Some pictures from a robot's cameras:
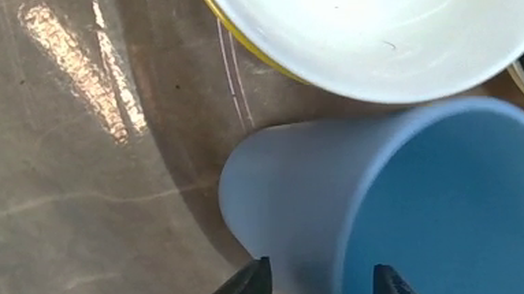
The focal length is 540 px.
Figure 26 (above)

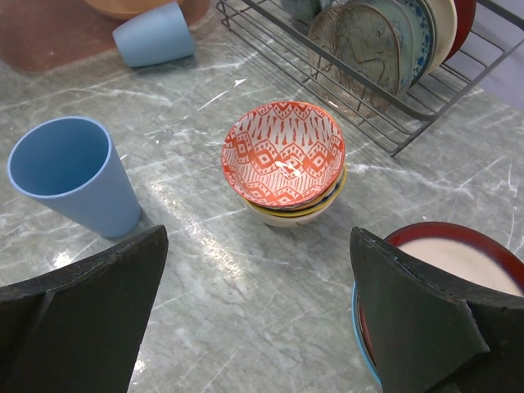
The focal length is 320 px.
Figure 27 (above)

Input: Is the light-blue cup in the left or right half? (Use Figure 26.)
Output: right
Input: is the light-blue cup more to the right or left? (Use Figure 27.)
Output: left
